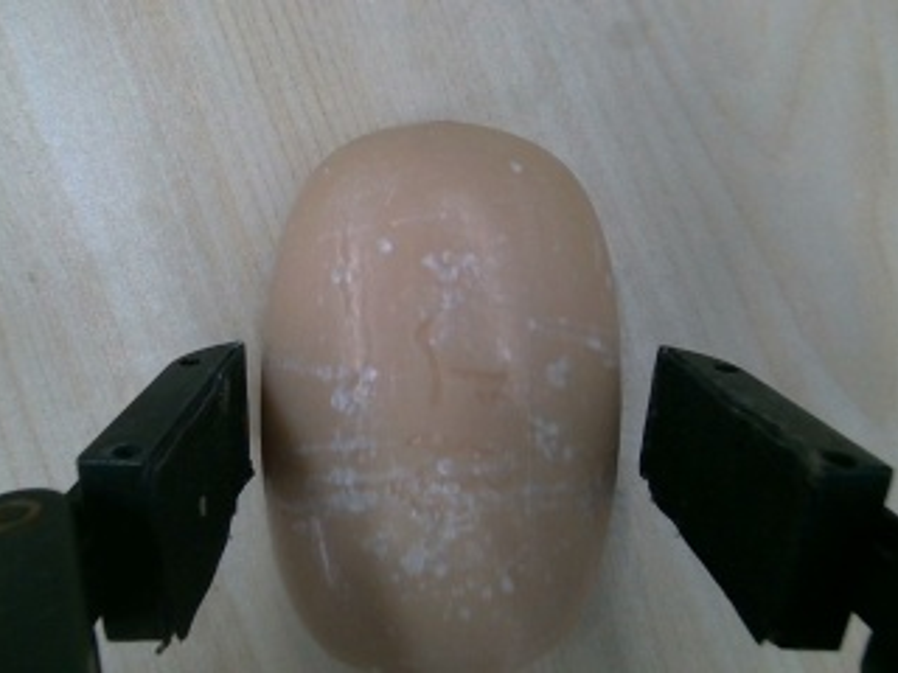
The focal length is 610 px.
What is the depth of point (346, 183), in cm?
8.1
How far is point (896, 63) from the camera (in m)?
0.12
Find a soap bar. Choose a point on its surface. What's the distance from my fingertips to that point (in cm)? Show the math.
Where the fingertips would meet: pixel (434, 371), depth ~ 11.2 cm
Soap bar: pixel (439, 379), depth ~ 7.4 cm
Ahead = object depth - fingertip depth = 7.4 - 11.2 = -3.8 cm
Right of the fingertips ~ -0.2 cm
Down from the fingertips ~ -0.1 cm
Total distance = sqrt(ahead**2 + right**2 + down**2) = sqrt((-3.8)**2 + (-0.2)**2 + (-0.1)**2) = 3.8 cm
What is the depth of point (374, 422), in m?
0.07
